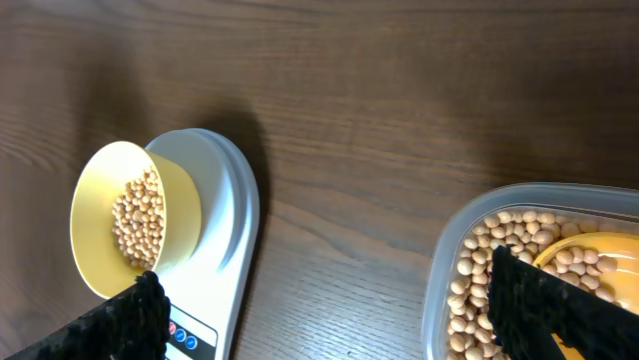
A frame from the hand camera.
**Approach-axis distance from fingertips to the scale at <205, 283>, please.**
14.2 cm along the approach axis.

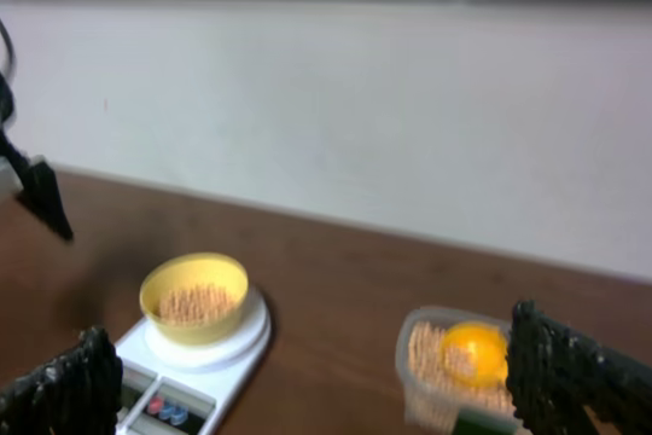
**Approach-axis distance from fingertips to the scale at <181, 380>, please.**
22.1 cm along the approach axis.

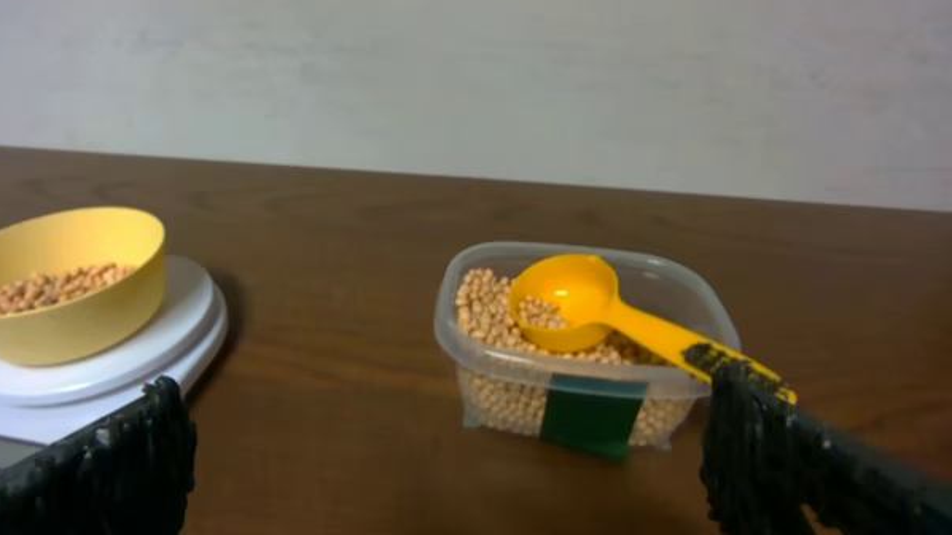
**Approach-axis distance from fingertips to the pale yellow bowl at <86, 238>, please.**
24.1 cm along the approach axis.

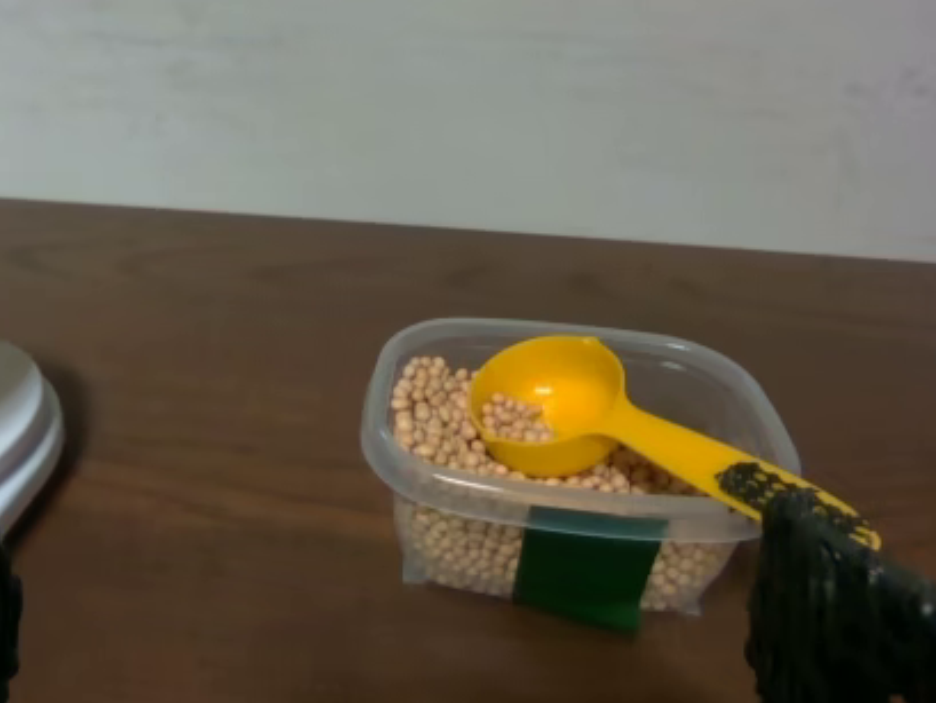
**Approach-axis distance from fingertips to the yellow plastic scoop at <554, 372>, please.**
21.6 cm along the approach axis.

